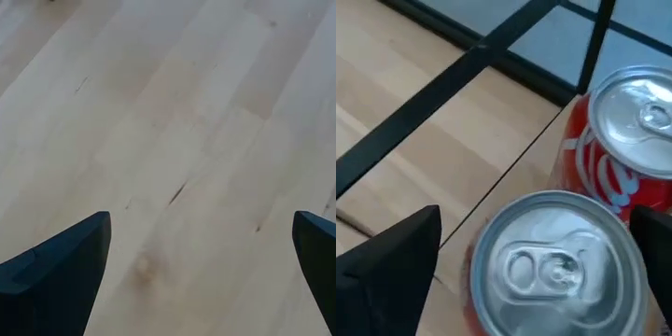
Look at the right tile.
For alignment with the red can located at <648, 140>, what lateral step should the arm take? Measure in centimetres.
4.4 cm to the right

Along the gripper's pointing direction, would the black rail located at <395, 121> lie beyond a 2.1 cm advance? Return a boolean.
false

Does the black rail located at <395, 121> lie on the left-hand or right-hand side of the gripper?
left

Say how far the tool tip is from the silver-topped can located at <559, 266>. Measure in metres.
0.019 m

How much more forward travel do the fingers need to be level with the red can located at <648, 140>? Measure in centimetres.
1.9 cm

